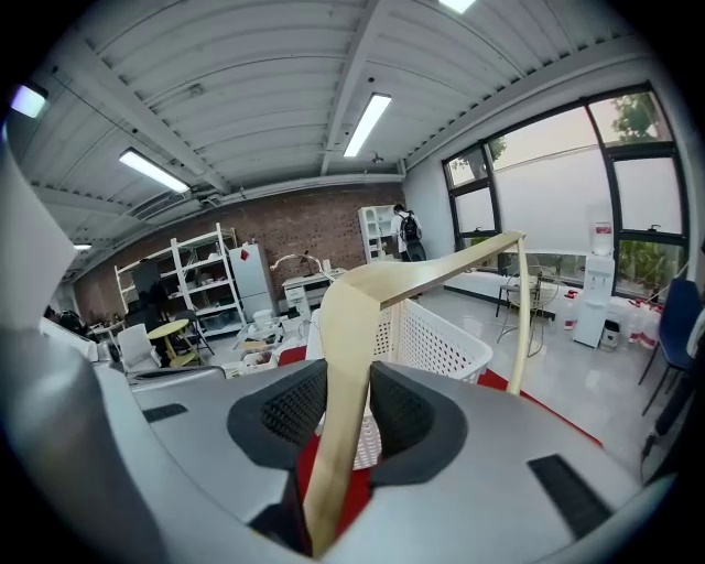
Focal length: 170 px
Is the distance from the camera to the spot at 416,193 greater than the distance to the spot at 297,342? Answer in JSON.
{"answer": true}

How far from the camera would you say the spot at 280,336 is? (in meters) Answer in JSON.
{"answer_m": 1.96}

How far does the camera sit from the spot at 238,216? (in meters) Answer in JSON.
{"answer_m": 3.00}

